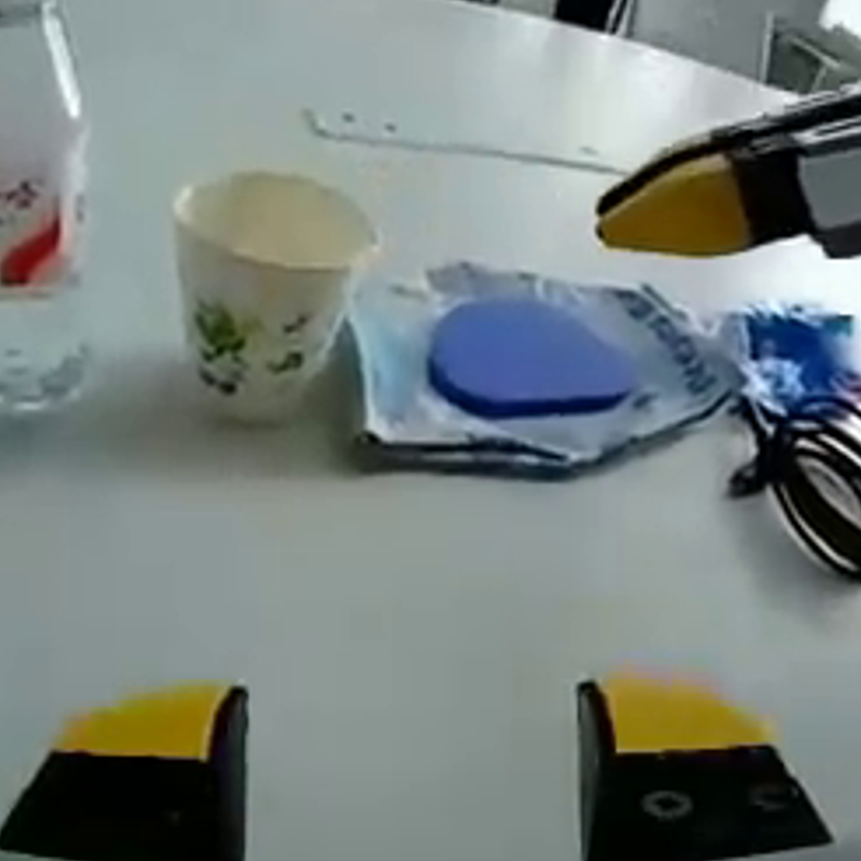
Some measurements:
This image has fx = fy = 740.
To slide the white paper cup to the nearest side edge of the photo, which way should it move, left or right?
left
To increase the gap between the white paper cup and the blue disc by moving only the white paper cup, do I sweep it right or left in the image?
left
